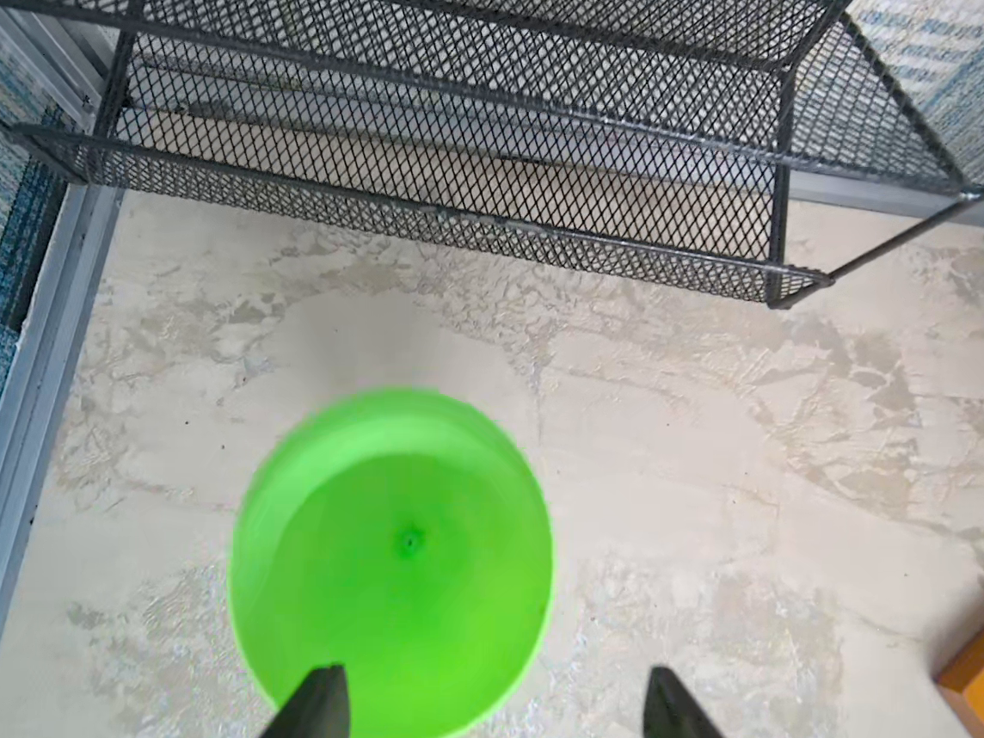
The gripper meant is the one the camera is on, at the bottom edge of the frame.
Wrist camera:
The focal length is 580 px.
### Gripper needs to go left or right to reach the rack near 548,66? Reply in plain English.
From the hand's current position, the rack near 548,66 is to the right.

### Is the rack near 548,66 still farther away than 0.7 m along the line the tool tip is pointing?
nope

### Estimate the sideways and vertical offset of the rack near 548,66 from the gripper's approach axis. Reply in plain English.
Aligning the claw with the rack near 548,66 in the gripper's frame takes 0.035 m to the right and 0.085 m up.

